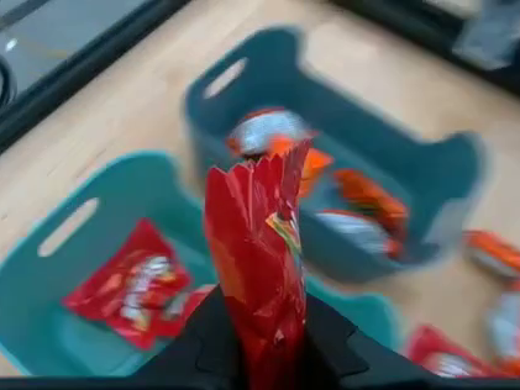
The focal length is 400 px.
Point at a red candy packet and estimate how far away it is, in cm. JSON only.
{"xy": [253, 191], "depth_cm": 8.0}
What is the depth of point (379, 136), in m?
0.341
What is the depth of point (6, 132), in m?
0.329
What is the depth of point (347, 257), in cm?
27.7
